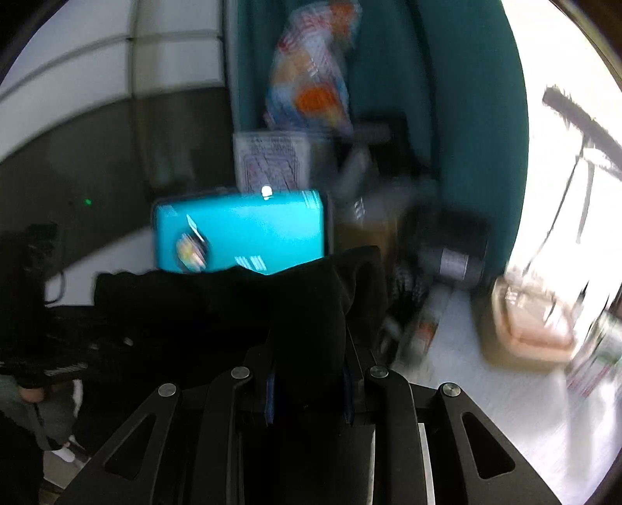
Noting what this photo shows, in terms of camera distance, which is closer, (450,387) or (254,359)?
(450,387)

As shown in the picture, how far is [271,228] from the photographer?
274 millimetres

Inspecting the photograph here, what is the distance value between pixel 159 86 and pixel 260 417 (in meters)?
0.498

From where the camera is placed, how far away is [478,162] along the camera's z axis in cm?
23.2

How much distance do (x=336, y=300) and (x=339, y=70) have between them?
0.406 m

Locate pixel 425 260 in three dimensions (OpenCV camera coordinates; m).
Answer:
(0.134, -0.006, 0.251)

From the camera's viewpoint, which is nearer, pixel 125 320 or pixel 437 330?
pixel 125 320

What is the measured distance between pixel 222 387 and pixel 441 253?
0.258 m

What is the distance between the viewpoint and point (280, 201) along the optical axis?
0.271 meters

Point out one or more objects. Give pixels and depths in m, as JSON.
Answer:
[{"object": "pants", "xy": [311, 310], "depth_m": 0.105}, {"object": "white tabletop", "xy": [485, 388], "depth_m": 0.193}, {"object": "snack bag", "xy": [311, 78], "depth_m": 0.304}]

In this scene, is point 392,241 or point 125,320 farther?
point 392,241

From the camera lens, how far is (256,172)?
1.082 ft

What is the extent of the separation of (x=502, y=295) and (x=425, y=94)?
31.7 centimetres

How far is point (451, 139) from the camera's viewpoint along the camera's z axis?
0.247 m

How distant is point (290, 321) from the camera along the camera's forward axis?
106 millimetres

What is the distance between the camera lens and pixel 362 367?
0.283 ft

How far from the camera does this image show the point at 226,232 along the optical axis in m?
0.278

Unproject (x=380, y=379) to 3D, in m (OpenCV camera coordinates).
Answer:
(0.026, 0.040, 0.075)
